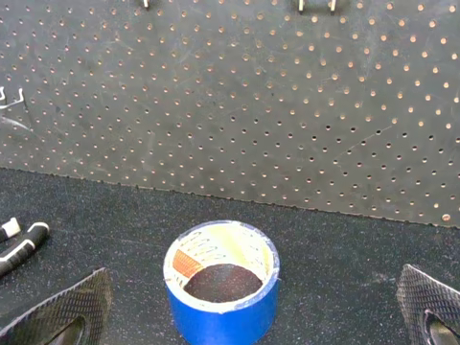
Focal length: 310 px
[INFO] depth reading for the tape roll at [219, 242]: 0.270 meters
[INFO] sideways alignment to the pegboard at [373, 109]: 0.099 meters to the right
[INFO] fingertip plane to the pegboard: 0.232 meters
[INFO] lateral correction for the tape roll: left
